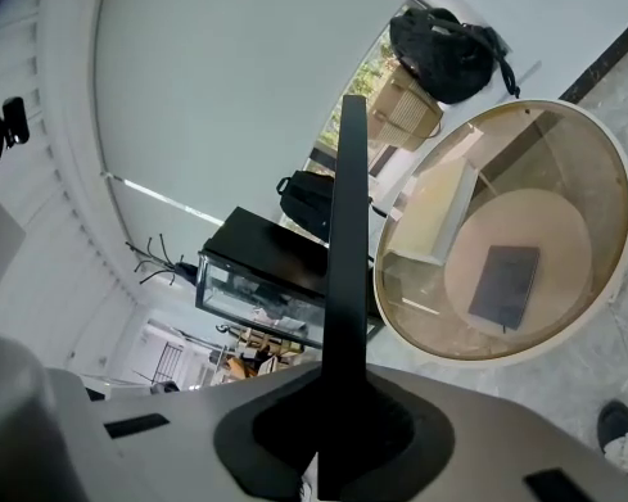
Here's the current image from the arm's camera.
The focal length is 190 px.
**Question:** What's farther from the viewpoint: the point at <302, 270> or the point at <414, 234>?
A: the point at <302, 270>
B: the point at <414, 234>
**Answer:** A: the point at <302, 270>

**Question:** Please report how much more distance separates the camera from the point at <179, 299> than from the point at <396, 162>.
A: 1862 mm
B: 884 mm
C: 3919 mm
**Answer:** A: 1862 mm

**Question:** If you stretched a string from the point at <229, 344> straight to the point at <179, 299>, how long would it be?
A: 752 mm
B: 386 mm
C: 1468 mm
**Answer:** C: 1468 mm

